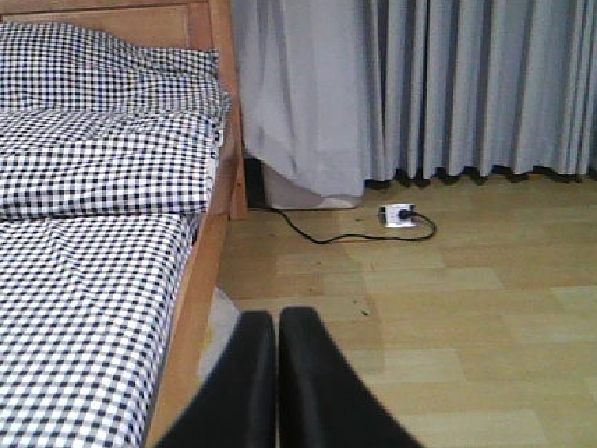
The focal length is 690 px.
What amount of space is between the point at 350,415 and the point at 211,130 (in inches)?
57.81

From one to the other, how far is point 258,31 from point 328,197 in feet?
1.926

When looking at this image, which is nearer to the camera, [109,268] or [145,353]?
[145,353]

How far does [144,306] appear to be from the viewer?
3.233 ft

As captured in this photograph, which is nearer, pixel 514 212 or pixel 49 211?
pixel 49 211

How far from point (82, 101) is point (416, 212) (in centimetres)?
110.8

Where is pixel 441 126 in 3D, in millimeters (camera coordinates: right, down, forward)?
(491, -337, 2388)

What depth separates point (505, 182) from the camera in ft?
8.177

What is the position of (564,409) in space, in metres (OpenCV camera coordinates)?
(0.533, 0.372, 1.451)

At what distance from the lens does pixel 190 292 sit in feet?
4.009

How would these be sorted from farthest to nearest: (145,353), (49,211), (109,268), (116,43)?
(116,43) > (49,211) > (109,268) > (145,353)

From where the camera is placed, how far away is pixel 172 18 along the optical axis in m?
2.008

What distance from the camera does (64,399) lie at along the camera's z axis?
80.0 centimetres

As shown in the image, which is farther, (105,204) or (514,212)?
(514,212)

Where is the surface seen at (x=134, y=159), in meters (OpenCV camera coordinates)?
(-0.310, -0.122, 1.298)

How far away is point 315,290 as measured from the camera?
1880 mm

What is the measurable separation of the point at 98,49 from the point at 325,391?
1969mm

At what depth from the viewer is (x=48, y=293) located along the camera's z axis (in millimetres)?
1012

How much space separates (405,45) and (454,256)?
0.733 metres

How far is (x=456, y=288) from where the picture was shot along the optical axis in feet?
6.141

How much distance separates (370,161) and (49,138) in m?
1.274

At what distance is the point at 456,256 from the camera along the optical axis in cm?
203.0

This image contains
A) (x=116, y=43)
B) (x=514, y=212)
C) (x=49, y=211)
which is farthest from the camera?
(x=514, y=212)
